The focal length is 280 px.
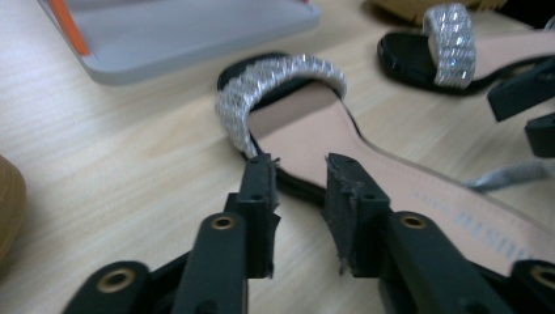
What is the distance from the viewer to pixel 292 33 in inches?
11.72

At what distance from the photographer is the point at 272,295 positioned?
0.424 ft

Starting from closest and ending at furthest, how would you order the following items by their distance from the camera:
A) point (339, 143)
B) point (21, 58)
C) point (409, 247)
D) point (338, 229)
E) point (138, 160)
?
point (409, 247) → point (338, 229) → point (138, 160) → point (339, 143) → point (21, 58)

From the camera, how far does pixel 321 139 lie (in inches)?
7.51

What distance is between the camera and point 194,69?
23.5 cm

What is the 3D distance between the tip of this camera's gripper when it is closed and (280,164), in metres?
0.060

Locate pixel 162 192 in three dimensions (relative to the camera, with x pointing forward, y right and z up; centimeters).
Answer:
(15.7, -6.3, -2.0)

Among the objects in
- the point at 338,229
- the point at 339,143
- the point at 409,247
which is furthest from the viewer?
the point at 339,143

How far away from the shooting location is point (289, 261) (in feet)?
0.463

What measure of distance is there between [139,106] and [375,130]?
17.4 centimetres

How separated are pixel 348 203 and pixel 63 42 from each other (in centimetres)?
27.7

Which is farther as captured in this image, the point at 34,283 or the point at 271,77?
the point at 271,77

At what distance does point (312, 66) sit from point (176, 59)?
11.1cm

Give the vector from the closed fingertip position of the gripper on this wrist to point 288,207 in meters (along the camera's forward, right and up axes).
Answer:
(0.049, -0.003, -0.022)

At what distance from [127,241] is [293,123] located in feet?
0.400

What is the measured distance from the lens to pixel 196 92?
0.218 metres

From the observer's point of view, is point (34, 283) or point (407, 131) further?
point (407, 131)

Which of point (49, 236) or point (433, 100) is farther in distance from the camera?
point (433, 100)

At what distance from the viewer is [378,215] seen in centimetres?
7.3

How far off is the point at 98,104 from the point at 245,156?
111 millimetres

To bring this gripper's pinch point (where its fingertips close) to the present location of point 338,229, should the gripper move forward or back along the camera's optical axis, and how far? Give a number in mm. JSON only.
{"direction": "back", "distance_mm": 25}

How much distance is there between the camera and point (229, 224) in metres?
0.071

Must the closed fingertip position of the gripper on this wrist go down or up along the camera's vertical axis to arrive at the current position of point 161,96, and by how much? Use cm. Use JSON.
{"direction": "up", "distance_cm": 5.2}

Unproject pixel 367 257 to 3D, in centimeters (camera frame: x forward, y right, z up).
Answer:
(7.5, 2.4, -2.7)

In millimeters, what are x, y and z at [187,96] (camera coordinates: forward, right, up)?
(214, -66, 46)

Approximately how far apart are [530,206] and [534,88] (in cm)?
7.8

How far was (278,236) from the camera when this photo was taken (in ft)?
0.489
